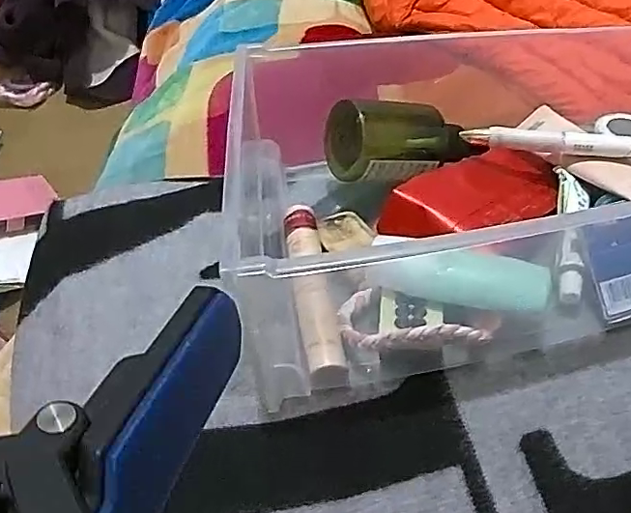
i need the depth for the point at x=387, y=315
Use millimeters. 197
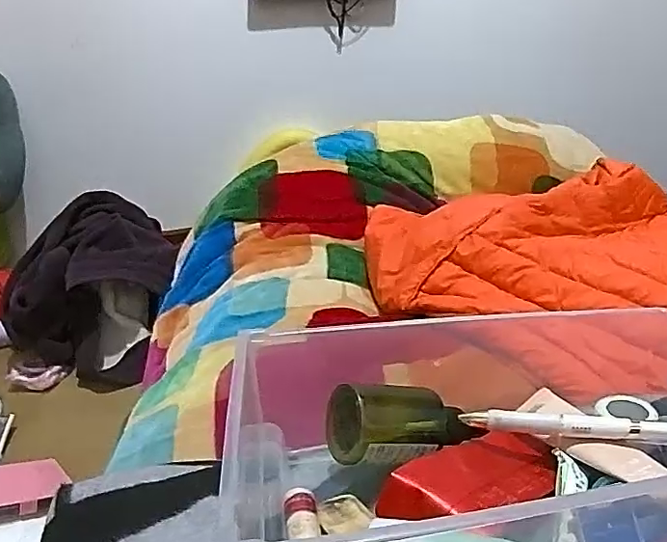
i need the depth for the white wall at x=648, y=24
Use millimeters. 1617
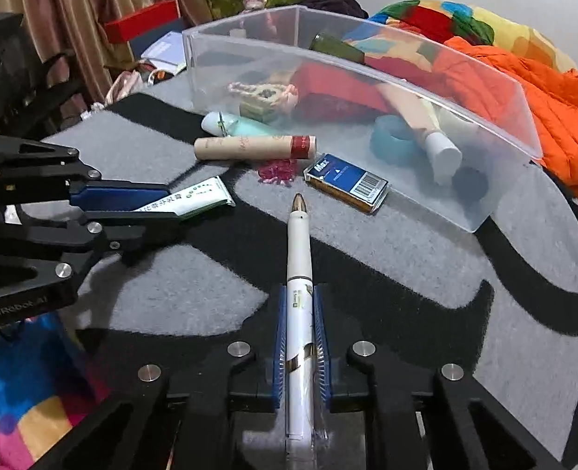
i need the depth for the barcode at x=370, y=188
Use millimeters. 168
